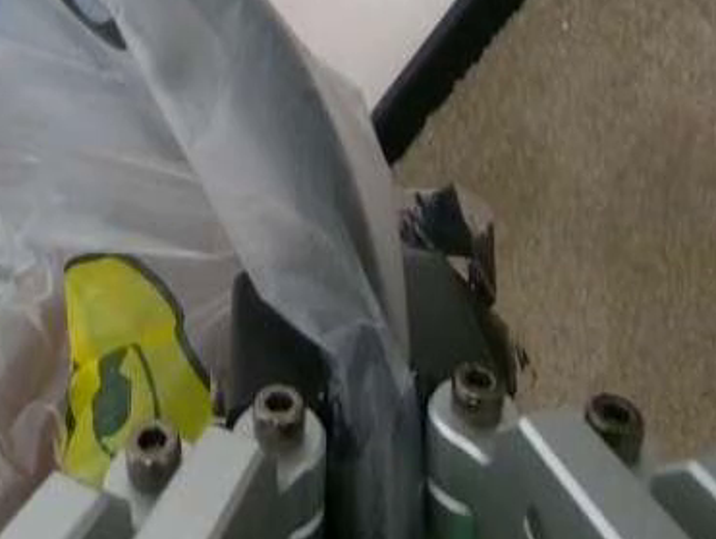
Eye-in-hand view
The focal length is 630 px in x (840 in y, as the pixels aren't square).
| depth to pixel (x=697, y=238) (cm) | 42.6 |
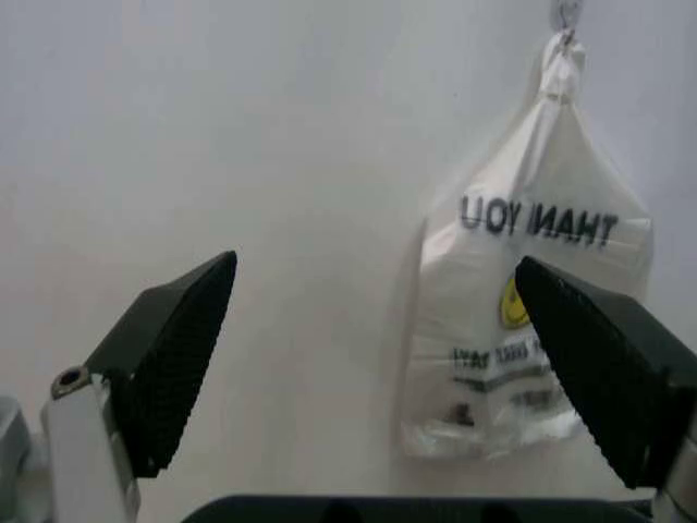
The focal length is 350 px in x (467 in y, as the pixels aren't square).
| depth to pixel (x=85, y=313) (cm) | 43.3 |
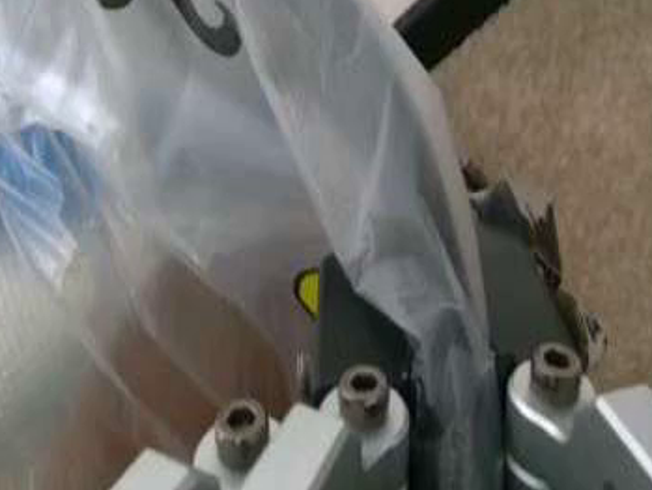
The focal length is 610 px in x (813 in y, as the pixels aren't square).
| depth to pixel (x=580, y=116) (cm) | 40.4 |
